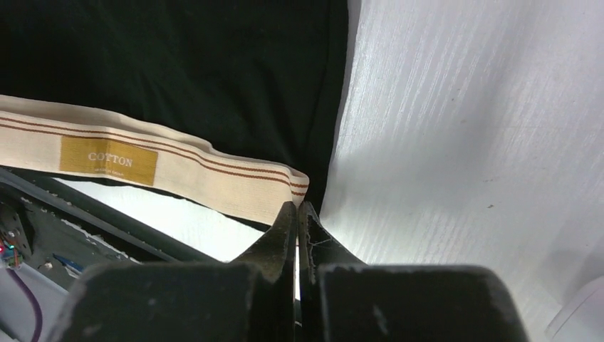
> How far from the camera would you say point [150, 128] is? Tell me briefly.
Looking through the camera, point [150, 128] is about 18.7 centimeters away.
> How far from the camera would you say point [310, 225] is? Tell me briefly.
Looking through the camera, point [310, 225] is about 10.8 centimeters away.
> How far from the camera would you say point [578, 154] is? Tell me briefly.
Looking through the camera, point [578, 154] is about 10.9 centimeters away.
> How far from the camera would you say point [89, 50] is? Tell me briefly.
Looking through the camera, point [89, 50] is about 18.9 centimeters away.
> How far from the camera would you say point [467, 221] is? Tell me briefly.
Looking through the camera, point [467, 221] is about 13.4 centimeters away.
